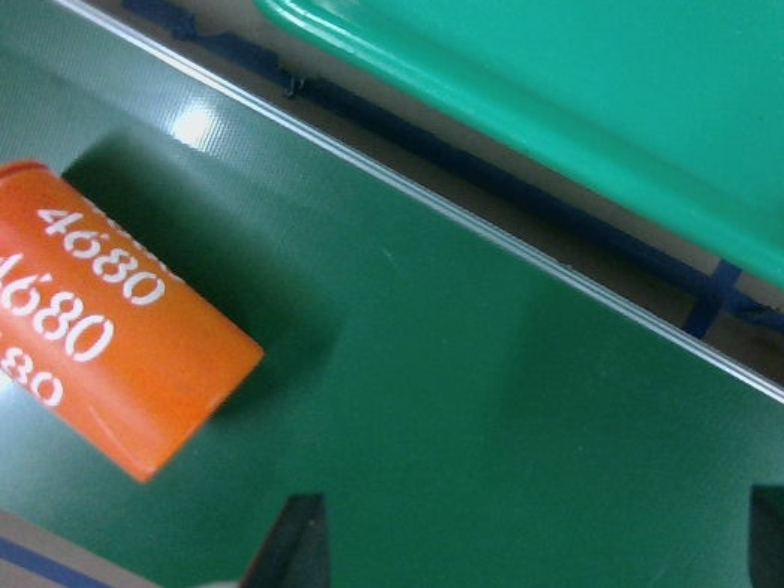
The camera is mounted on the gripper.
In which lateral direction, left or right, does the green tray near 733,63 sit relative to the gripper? Right
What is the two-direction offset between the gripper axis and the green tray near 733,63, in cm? 7.9 cm to the right / 11.6 cm up
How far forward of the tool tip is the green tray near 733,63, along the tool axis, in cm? ~10.4 cm
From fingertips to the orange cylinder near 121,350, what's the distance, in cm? ~10.9 cm
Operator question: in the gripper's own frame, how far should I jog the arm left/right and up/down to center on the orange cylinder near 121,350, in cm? 10.2 cm to the left / 3.2 cm up
